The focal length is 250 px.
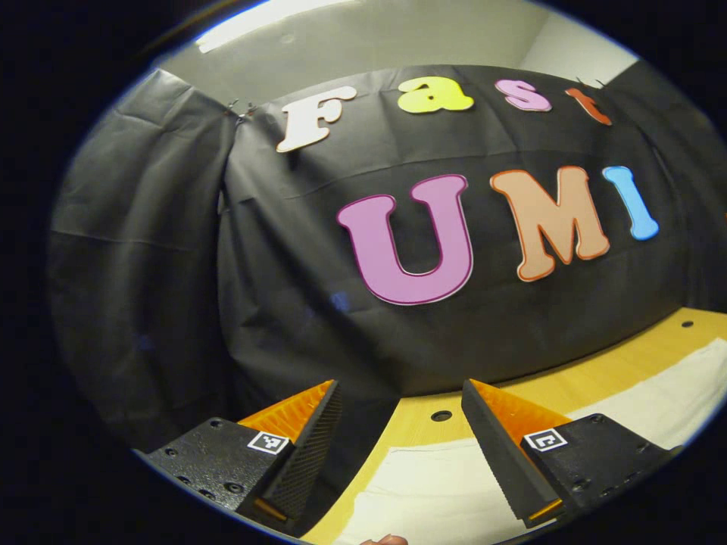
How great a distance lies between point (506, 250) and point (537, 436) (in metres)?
0.517

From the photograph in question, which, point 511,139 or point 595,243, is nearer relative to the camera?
point 595,243

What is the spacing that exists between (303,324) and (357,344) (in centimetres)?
15.9

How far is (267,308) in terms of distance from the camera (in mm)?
648

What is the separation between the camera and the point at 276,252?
2.141 ft

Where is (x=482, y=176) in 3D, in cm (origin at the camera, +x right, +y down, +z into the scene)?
(28.4, -27.5, 50.5)

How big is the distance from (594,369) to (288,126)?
1294 mm

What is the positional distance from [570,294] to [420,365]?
1.470 feet

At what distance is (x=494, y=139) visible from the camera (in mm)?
507

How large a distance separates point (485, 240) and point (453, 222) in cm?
8.7

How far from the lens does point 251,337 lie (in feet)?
2.131

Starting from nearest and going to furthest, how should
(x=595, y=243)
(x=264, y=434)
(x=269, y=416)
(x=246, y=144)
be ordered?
(x=264, y=434)
(x=269, y=416)
(x=595, y=243)
(x=246, y=144)

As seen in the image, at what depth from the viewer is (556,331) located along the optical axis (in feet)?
1.507

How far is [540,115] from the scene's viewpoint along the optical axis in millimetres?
462

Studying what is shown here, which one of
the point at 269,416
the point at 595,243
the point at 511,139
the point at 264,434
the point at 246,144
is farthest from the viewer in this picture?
the point at 246,144

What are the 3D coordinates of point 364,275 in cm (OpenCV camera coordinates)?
(0.2, 0.9, 59.4)

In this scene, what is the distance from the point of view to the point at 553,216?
1.432ft

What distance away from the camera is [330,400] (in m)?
0.117

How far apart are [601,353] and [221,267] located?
1188 millimetres

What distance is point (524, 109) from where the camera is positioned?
47.7 cm

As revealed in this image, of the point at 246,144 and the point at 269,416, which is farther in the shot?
the point at 246,144

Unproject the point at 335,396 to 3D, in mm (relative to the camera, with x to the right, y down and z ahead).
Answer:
(-19, 82, 126)
